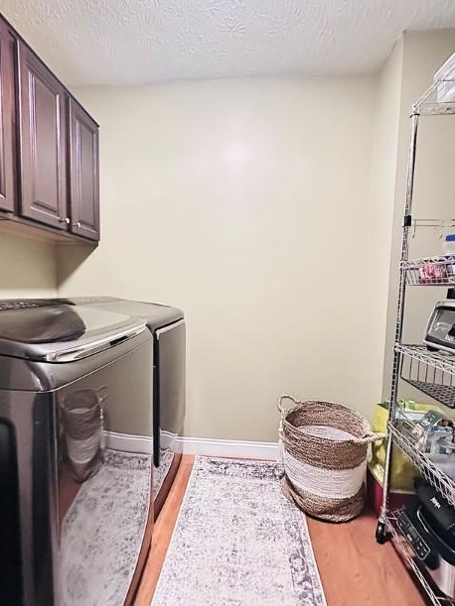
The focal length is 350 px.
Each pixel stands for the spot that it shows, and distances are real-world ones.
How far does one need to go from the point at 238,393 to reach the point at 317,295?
0.81 metres

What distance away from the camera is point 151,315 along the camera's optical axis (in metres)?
1.54

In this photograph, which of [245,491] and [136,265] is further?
[136,265]

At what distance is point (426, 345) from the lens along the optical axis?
140cm

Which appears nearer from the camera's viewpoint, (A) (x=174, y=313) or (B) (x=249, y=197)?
(A) (x=174, y=313)

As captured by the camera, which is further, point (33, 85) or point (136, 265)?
point (136, 265)

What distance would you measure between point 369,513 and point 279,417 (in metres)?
0.70

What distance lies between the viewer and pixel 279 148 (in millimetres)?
2199

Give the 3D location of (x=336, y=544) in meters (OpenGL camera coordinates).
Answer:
(0.49, -1.09, -1.58)

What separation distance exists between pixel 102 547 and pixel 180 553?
723mm

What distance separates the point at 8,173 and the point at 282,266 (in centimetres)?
152

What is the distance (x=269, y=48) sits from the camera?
190 centimetres

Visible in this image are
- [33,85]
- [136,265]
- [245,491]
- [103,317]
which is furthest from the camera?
[136,265]

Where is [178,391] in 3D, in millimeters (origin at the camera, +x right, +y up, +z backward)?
(-282, -503, -1972)

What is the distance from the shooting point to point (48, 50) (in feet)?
6.18

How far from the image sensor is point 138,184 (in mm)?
2259

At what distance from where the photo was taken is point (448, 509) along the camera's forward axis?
1.29m

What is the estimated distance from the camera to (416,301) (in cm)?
190

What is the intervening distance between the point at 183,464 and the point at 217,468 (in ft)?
0.74

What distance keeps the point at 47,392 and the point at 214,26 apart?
1849mm

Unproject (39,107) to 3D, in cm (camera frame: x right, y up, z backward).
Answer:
(-82, 85, -152)

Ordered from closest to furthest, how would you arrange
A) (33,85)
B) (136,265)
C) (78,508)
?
(78,508), (33,85), (136,265)

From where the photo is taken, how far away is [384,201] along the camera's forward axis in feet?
6.47
